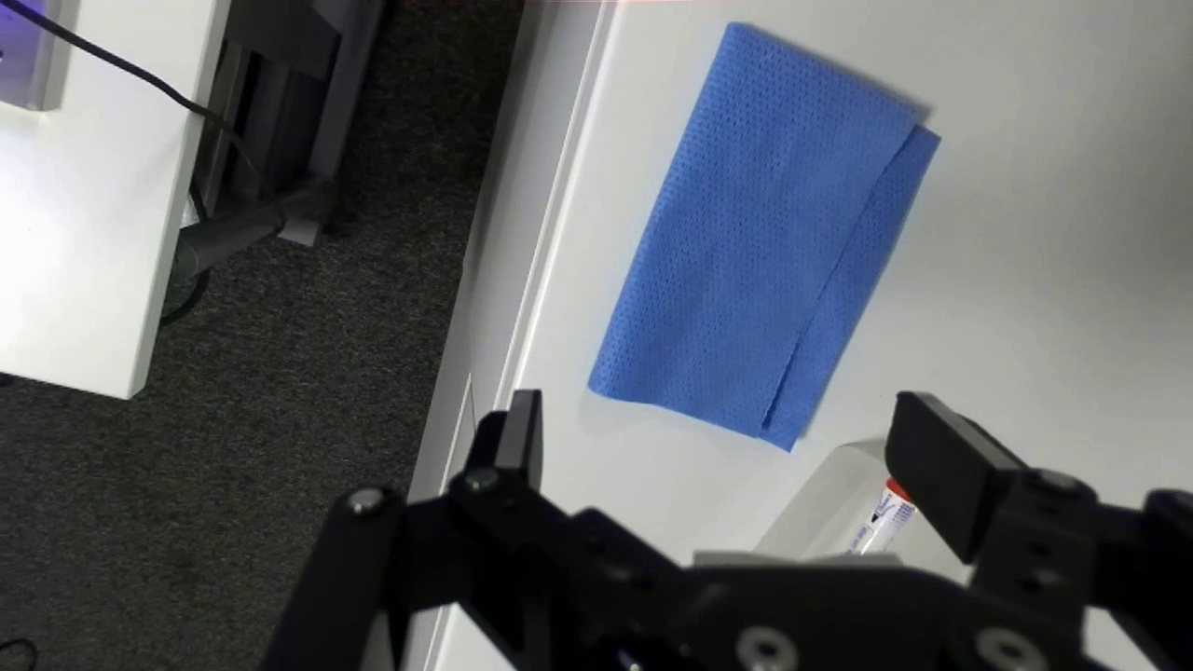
Input: Guess the length of the blue cloth seen at 805,150. Give it in centimetres. Tell me briefly.
Output: Physically, the blue cloth seen at 805,150 is about 18.7 cm in length.
Input: How far into the scene is the blue cloth seen at 805,150, counting from the camera (centimetres)? Tell me briefly.
Output: The camera is separated from the blue cloth seen at 805,150 by 33.4 cm.
